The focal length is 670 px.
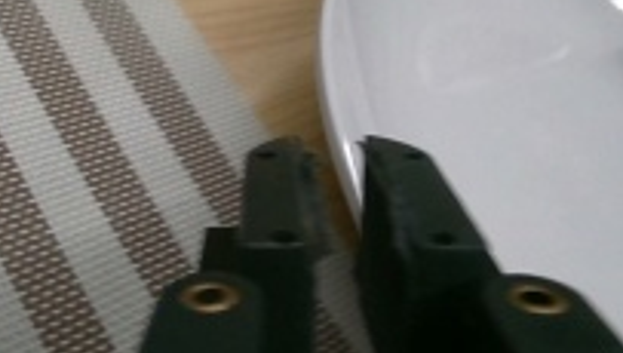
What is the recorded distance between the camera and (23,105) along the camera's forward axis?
14.3 cm

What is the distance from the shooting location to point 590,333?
0.218 feet

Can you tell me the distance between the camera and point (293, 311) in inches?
3.07

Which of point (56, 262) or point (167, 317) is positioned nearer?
point (167, 317)

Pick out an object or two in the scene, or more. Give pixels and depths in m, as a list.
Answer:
- plate (599, 158): 0.222 m

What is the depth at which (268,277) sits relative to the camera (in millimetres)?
78

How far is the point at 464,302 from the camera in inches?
3.05

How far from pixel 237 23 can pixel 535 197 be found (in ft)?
0.332

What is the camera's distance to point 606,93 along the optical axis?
236 millimetres

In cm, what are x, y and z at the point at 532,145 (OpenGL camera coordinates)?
(6.8, 1.0, -21.1)

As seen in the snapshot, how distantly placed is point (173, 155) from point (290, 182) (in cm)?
6.6

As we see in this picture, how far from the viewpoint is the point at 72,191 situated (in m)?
0.137

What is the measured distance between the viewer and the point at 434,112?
0.645ft

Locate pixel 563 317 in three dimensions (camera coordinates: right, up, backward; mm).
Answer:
(25, -14, -68)

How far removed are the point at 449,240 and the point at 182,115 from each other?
0.315 feet

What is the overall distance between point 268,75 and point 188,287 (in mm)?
117

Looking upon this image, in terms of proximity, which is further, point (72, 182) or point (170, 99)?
point (170, 99)

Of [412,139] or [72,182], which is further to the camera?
[412,139]
